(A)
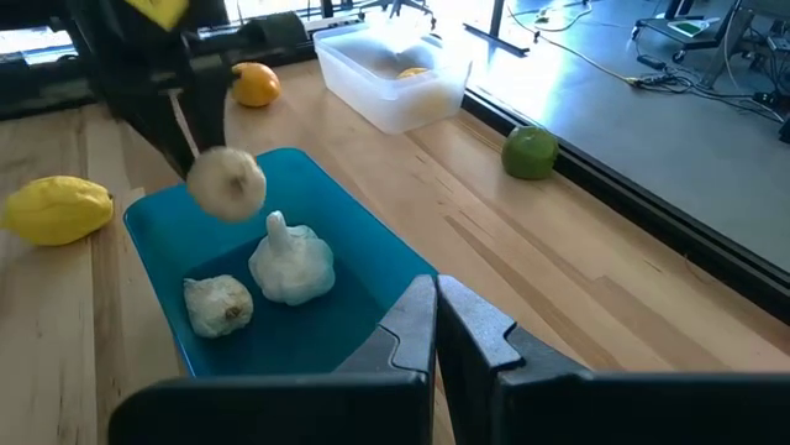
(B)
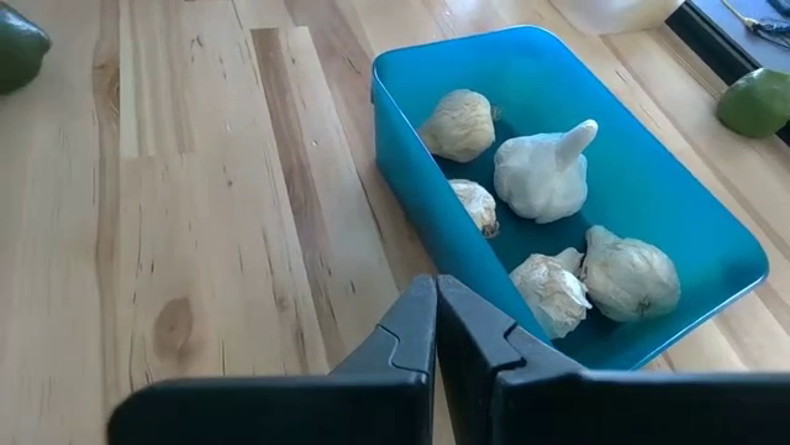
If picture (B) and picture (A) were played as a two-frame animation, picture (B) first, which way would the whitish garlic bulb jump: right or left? left
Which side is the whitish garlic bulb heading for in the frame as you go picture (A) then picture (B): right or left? right
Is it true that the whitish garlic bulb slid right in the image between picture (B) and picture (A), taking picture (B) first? no
